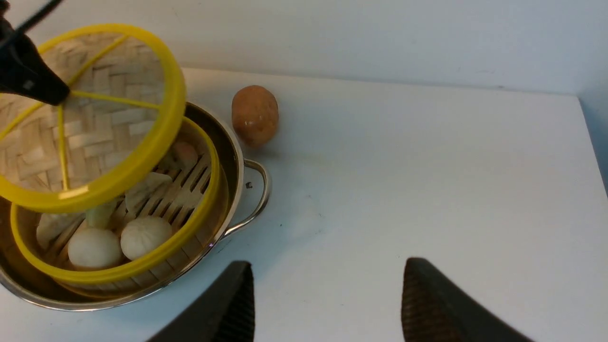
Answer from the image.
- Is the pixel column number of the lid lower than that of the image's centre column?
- yes
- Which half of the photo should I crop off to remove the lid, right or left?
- left
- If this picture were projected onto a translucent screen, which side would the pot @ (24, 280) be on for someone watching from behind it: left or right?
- right
